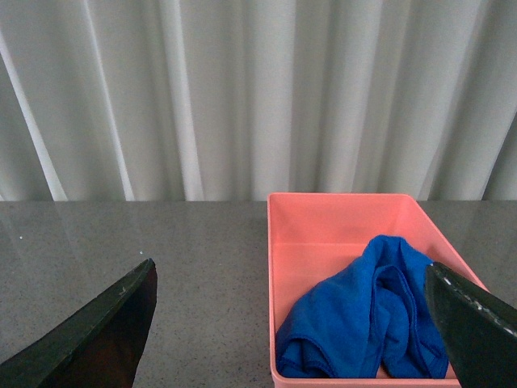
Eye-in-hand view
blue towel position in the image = (363, 318)
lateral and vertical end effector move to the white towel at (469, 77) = not in view
